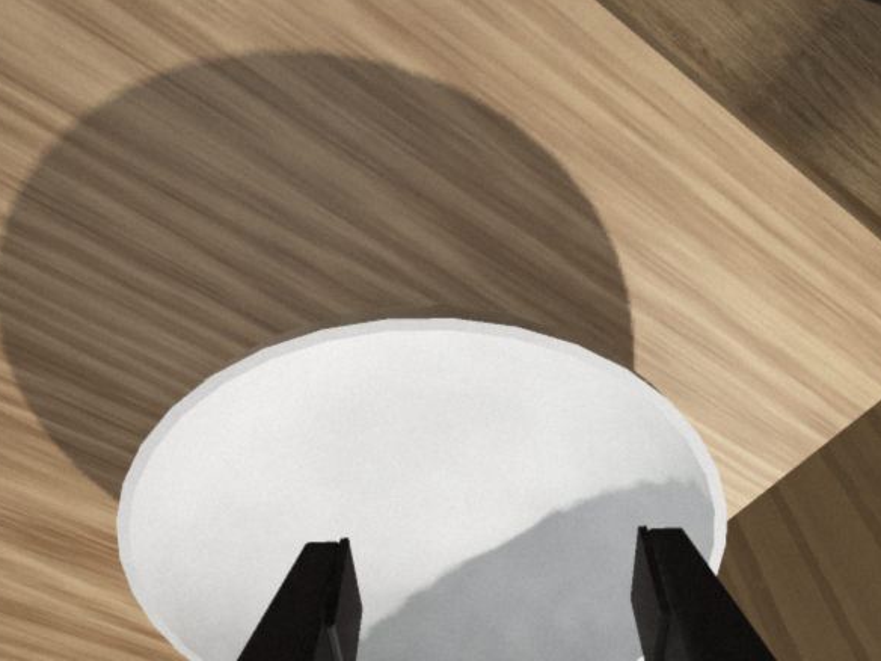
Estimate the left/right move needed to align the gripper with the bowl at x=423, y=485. left by 0.018 meters
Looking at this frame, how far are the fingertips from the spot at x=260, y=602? 0.137 meters
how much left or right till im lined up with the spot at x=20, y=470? left by 0.139 meters
